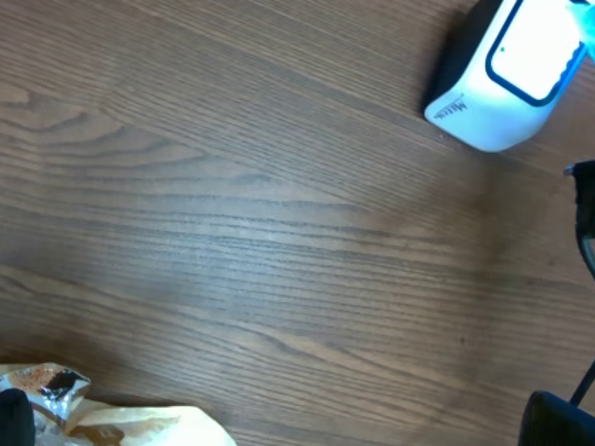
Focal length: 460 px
The gripper should point straight at the small white barcode scanner located at (514, 52). How far must it move in each in-plane direction?
Answer:
Move the gripper 19.3 centimeters right and 5.6 centimeters up.
Determine the axial distance between the fingertips and the small white barcode scanner located at (514, 52).
Answer:
32.8 centimeters.
